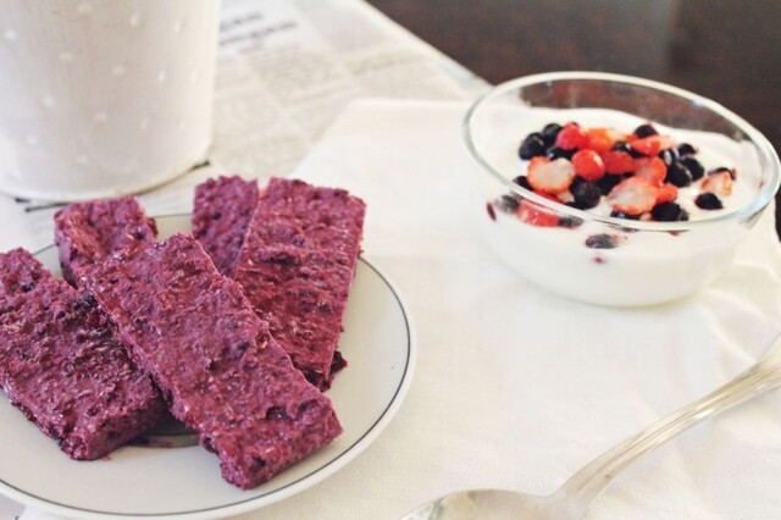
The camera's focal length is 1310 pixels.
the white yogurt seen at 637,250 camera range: 50.4 cm.
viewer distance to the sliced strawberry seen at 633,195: 51.2 cm.
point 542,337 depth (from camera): 50.9 cm.
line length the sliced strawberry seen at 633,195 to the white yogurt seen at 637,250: 2.3 cm.
